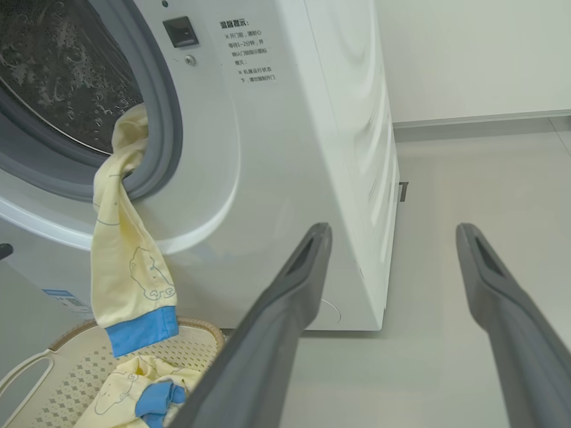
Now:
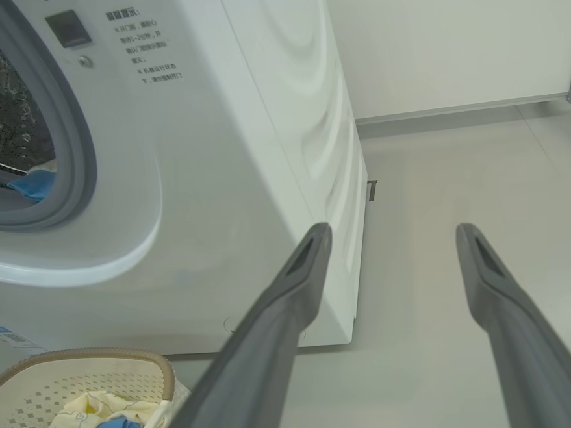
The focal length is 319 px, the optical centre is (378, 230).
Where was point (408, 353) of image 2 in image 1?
[434, 345]
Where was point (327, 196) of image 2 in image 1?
[369, 192]
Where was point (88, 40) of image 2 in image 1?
[195, 42]
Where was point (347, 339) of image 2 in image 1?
[378, 326]
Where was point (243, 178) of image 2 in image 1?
[310, 168]
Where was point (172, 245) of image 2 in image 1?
[237, 225]
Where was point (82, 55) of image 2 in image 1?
[189, 55]
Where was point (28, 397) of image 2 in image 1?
[88, 355]
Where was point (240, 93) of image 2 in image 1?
[316, 95]
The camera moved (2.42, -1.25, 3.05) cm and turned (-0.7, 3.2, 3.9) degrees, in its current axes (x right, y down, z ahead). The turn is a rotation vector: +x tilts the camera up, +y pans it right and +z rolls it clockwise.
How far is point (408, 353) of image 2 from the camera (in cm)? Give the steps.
Match in image 1: (434, 345)
Lens distortion: small
Corrected for the turn = (434, 345) rotated by (0.7, -3.2, -3.9) degrees = (423, 336)
Disparity in y = 336 - 353 = -17 px
Pixels from centre = 336 - 230 = 106 px
Depth = (focal length * move down - pixels from centre * move ahead) / disparity = (319 * (-1.25) - 106 * 3.05) / (-17) = (-398.75 - 323.3) / (-17) = -722.05 / (-17) = 42.5 cm
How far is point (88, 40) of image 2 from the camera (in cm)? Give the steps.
Match in image 1: (195, 42)
Lens distortion: too large to triangulate
Depth by eye: about 18.7 cm
